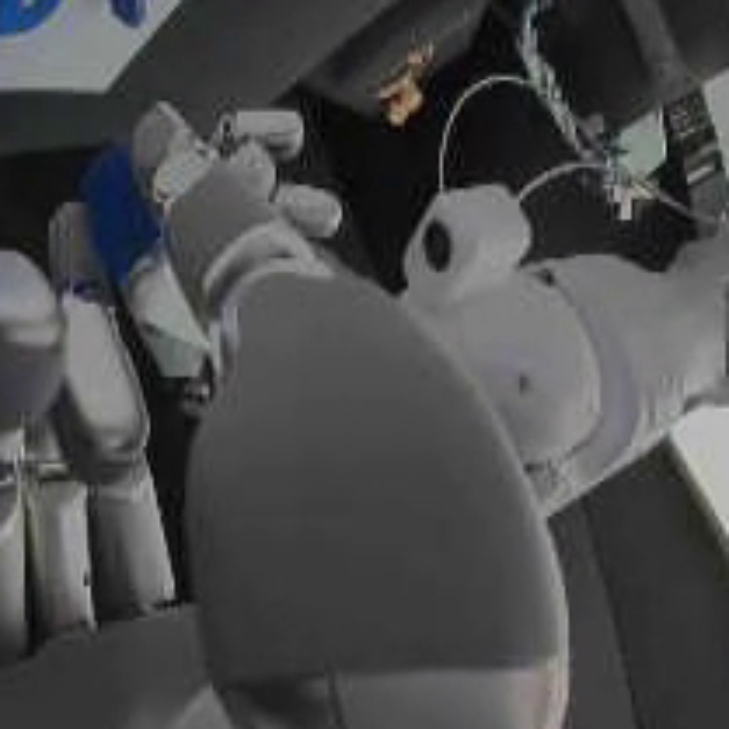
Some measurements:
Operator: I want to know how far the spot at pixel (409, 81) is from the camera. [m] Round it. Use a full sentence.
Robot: The range from the camera to the spot at pixel (409, 81) is 1.95 m.
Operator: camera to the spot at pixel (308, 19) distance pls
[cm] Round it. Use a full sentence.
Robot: In this image, the depth of the spot at pixel (308, 19) is roughly 47 cm.
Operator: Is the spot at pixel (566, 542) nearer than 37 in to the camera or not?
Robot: No
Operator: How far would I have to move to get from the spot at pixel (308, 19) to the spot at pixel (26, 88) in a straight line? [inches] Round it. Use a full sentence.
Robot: The actual distance between the spot at pixel (308, 19) and the spot at pixel (26, 88) is close to 13 in.
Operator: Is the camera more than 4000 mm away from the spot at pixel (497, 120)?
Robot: No
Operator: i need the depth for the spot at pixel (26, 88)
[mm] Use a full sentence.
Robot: Measured from the camera, the spot at pixel (26, 88) is 219 mm away.
